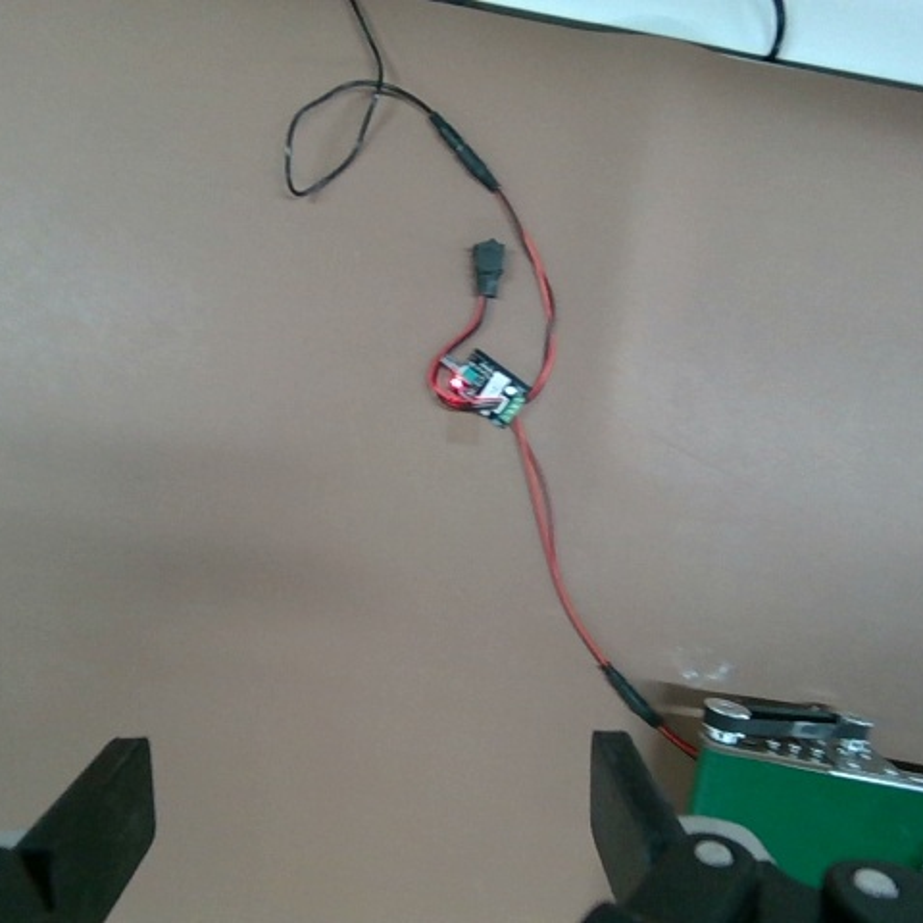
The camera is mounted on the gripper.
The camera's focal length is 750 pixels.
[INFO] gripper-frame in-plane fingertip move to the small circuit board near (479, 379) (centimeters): right by 4.9; up by 9.3
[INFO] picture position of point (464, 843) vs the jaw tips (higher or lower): lower
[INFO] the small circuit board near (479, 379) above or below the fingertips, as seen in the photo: above
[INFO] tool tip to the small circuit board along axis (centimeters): 36.6
